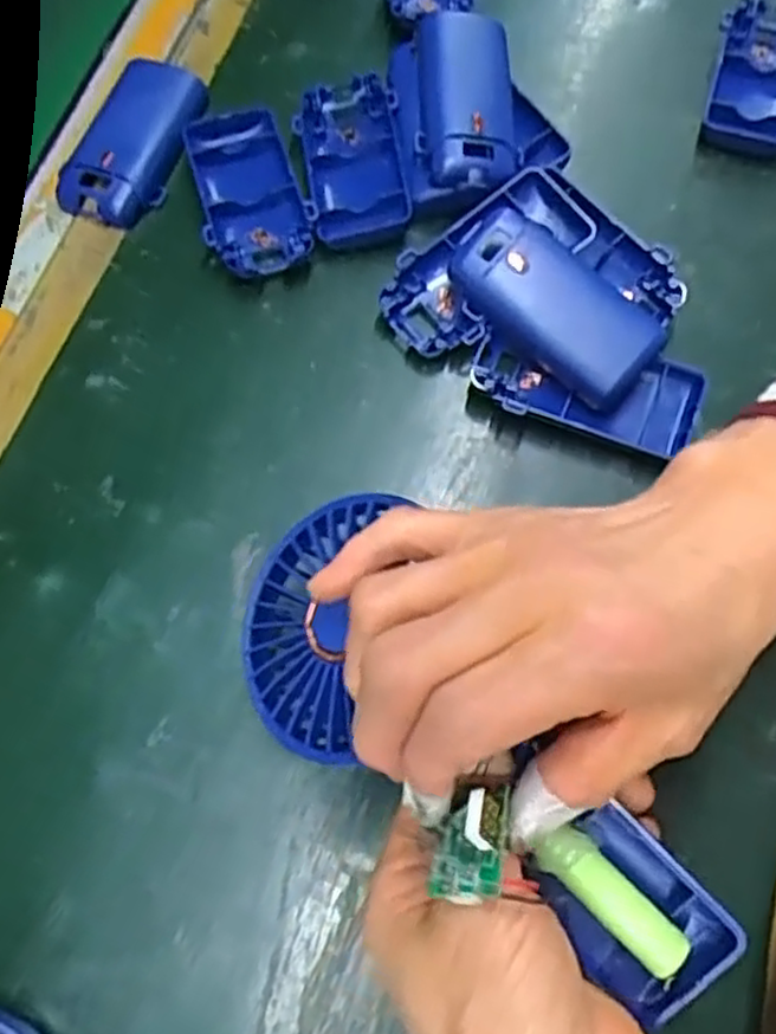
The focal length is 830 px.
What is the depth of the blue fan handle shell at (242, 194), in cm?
39.3
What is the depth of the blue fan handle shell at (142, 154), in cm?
40.7
